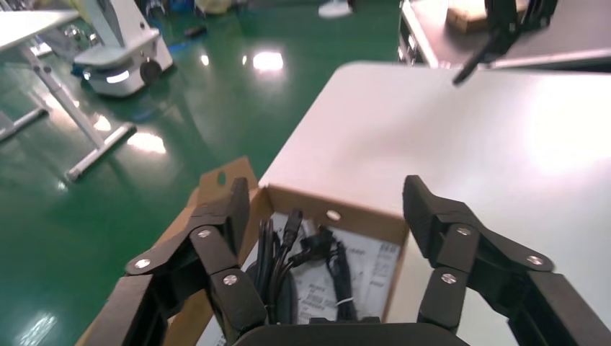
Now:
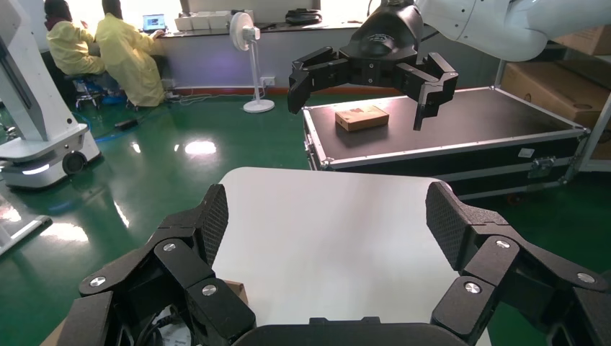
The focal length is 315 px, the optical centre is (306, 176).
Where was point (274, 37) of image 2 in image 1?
out of view
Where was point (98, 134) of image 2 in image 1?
[169, 42]
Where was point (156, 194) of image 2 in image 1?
[231, 106]
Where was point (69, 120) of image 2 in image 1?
[142, 25]
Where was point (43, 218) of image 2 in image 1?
[129, 125]
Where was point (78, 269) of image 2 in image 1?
[163, 177]
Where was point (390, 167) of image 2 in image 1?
hidden
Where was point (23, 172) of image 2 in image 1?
[107, 80]
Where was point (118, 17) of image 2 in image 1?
out of view
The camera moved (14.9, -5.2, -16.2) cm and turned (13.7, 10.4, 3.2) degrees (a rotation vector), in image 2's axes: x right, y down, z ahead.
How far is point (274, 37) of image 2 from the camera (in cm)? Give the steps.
In image 1: out of view, so can't triangulate
Depth by eye ≈ 325.5 cm
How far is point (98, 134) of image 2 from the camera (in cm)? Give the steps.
In image 1: (169, 42)
Lens distortion: small
Corrected for the turn = (169, 42) rotated by (-13.7, -10.4, -3.2) degrees = (101, 125)
Shift in y = 125 − 134 = -9 px, too small to triangulate
Depth by eye ≈ 274.8 cm
